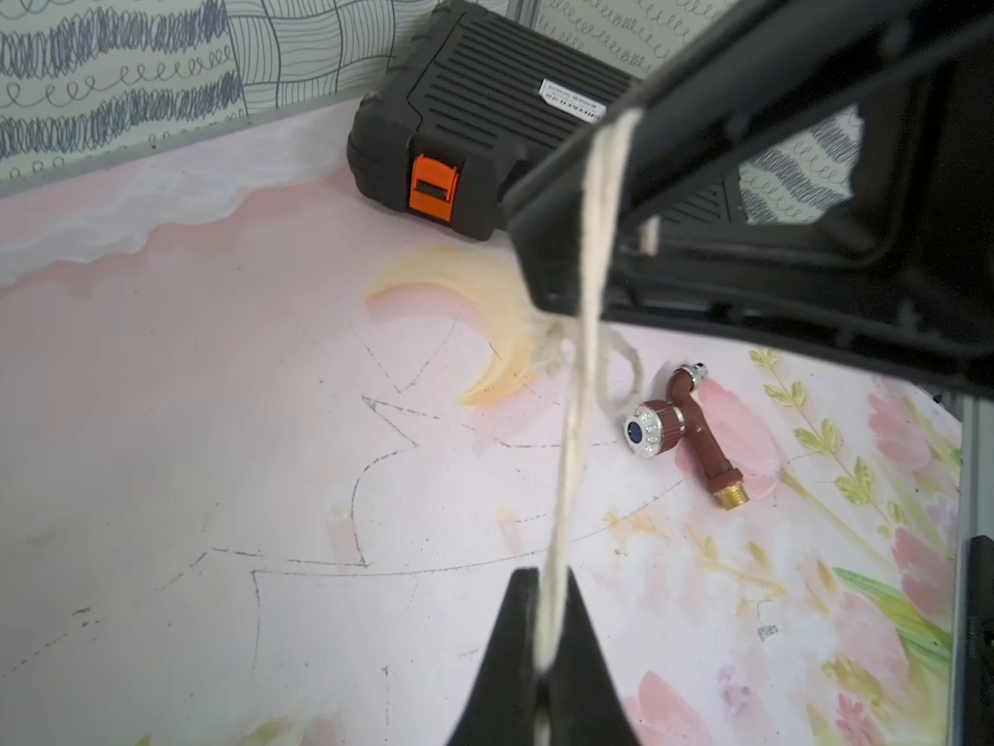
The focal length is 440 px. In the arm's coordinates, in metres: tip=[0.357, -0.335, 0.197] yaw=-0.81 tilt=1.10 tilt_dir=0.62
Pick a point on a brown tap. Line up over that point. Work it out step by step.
Brown tap: at (669, 420)
Spot straight below the gripper: (454, 643)
Error right in the image ≈ 0.141 m
Error up in the image ≈ 0.131 m
Image right, in the arm's axes = (cos(yaw), sin(yaw)) = (cos(-0.81), sin(-0.81)) = (0.689, -0.724)
Image up, in the arm's axes = (-sin(yaw), cos(yaw)) = (0.724, 0.689)
Move = error right · image right + error up · image up = 0.141 · (0.689, -0.724) + 0.131 · (0.724, 0.689) = (0.192, -0.012) m
Target = tip + move = (0.357, -0.335) + (0.192, -0.012) = (0.549, -0.347) m
Length of the move = √(0.192² + (-0.012)²) = 0.192 m
Lined up already (within 0.02 m)? 0.192 ≥ 0.02, so no
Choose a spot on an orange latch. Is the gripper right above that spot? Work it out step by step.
Orange latch: at (434, 180)
Spot straight below the gripper: (454, 643)
Error right in the image ≈ -0.054 m
Error up in the image ≈ 0.294 m
Image right, in the arm's axes = (cos(yaw), sin(yaw)) = (cos(-0.81), sin(-0.81)) = (0.689, -0.724)
Image up, in the arm's axes = (-sin(yaw), cos(yaw)) = (0.724, 0.689)
Move = error right · image right + error up · image up = -0.054 · (0.689, -0.724) + 0.294 · (0.724, 0.689) = (0.176, 0.242) m
Target = tip + move = (0.357, -0.335) + (0.176, 0.242) = (0.533, -0.093) m
Length of the move = √(0.176² + 0.242²) = 0.299 m
Lined up (within 0.02 m)? 0.299 ≥ 0.02, so no
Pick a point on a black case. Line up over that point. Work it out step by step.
Black case: at (456, 106)
Spot straight below the gripper: (454, 643)
Error right in the image ≈ -0.046 m
Error up in the image ≈ 0.362 m
Image right, in the arm's axes = (cos(yaw), sin(yaw)) = (cos(-0.81), sin(-0.81)) = (0.689, -0.724)
Image up, in the arm's axes = (-sin(yaw), cos(yaw)) = (0.724, 0.689)
Move = error right · image right + error up · image up = -0.046 · (0.689, -0.724) + 0.362 · (0.724, 0.689) = (0.230, 0.283) m
Target = tip + move = (0.357, -0.335) + (0.230, 0.283) = (0.587, -0.052) m
Length of the move = √(0.230² + 0.283²) = 0.365 m
Lined up already (within 0.02 m)? 0.365 ≥ 0.02, so no
